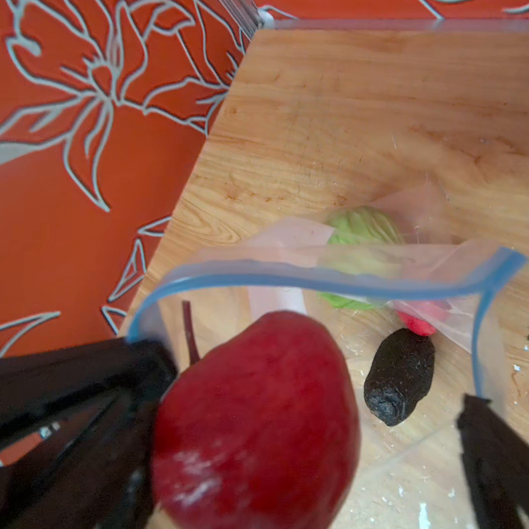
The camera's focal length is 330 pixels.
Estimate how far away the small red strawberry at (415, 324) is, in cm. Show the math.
Physical size ~ 3.3 cm
Opposite edges: (399, 317), (433, 333)
Apparent size = sqrt((433 - 399)**2 + (333 - 317)**2) = 38 px
Distance = focal length * physical size / apparent size = 330 * 3.3 / 38 = 28.7 cm
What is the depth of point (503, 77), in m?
0.38
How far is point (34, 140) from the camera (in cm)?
43.2
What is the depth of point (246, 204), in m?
0.49
